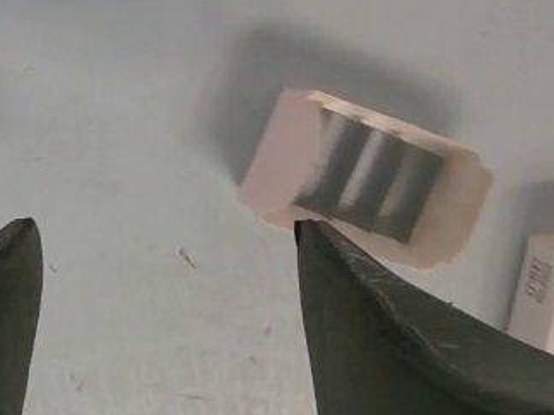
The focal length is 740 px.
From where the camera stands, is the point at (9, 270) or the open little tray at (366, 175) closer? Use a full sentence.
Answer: Of the point at (9, 270) and the open little tray at (366, 175), the camera is closer to the point at (9, 270).
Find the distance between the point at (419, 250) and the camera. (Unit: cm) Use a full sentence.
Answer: The distance from the camera to the point at (419, 250) is 21.3 centimetres.
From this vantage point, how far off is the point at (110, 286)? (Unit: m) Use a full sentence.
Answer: The distance from the camera to the point at (110, 286) is 0.183 metres.
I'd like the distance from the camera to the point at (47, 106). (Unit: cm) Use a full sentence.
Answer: Seen from the camera, the point at (47, 106) lies at a depth of 16.1 centimetres.
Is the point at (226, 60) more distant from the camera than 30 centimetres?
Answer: no
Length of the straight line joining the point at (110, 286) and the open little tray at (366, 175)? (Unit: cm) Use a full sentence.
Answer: The estimated distance from the open little tray at (366, 175) to the point at (110, 286) is 7.3 centimetres.
